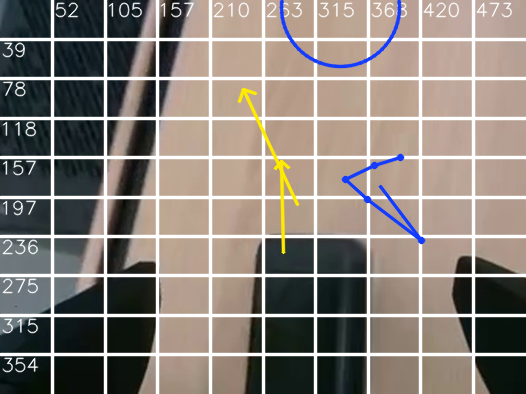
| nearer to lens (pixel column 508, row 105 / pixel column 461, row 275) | pixel column 461, row 275 |
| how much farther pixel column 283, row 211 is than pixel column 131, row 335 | 134 mm |
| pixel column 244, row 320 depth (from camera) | 214 mm |
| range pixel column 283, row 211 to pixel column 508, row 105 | 108 mm |
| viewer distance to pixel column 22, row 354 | 64 mm |
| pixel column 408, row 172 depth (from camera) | 216 mm |
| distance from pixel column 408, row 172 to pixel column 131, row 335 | 158 mm |
